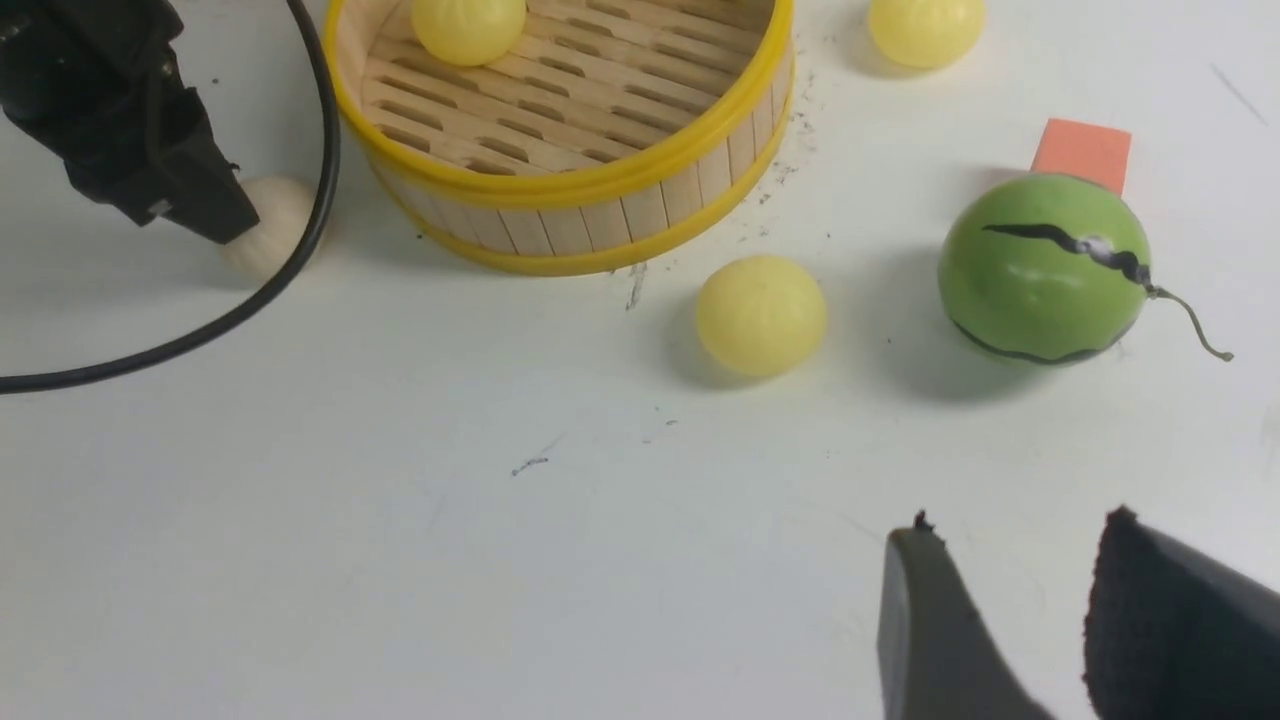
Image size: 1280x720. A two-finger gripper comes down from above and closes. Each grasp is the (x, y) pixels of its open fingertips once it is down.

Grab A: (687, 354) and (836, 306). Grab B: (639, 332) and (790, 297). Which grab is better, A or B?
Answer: A

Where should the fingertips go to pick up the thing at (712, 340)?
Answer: [[673, 335], [850, 326]]

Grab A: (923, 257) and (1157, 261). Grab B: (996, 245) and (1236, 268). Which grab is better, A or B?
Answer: A

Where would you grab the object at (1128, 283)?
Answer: [[926, 235], [1163, 320]]

